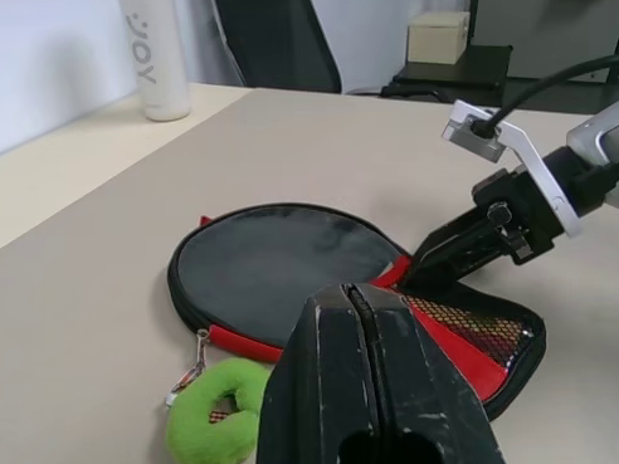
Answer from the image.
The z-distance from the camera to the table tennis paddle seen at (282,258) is 393 mm.
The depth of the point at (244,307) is 340 mm.
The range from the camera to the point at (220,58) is 1023 mm.
